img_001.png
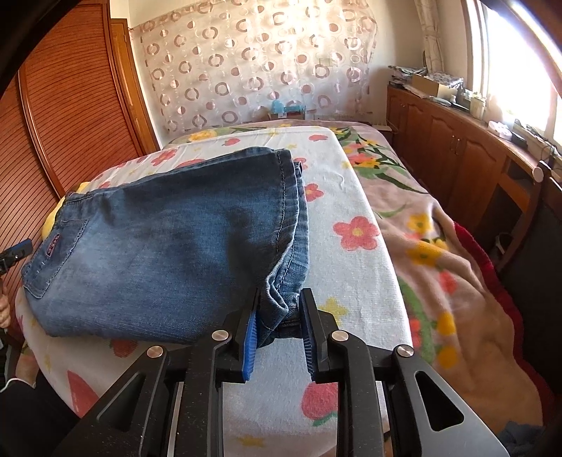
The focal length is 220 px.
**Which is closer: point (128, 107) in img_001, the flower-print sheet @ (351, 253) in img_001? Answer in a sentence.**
Checking point (128, 107) in img_001 against the flower-print sheet @ (351, 253) in img_001, the one with less depth is the flower-print sheet @ (351, 253) in img_001.

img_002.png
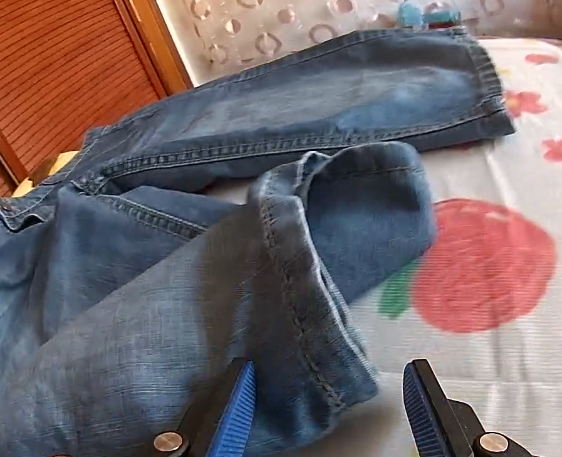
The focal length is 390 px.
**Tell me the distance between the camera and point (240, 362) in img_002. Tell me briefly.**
Point (240, 362) in img_002 is at a depth of 10.4 cm.

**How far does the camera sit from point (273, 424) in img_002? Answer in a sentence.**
From where the picture was taken, point (273, 424) in img_002 is about 10.3 cm away.

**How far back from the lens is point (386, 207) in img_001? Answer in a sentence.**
Measured from the camera, point (386, 207) in img_001 is 59.2 cm away.

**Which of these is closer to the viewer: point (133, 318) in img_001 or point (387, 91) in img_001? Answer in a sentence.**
Point (133, 318) in img_001 and point (387, 91) in img_001 differ in depth, and the closer of them is point (133, 318) in img_001.

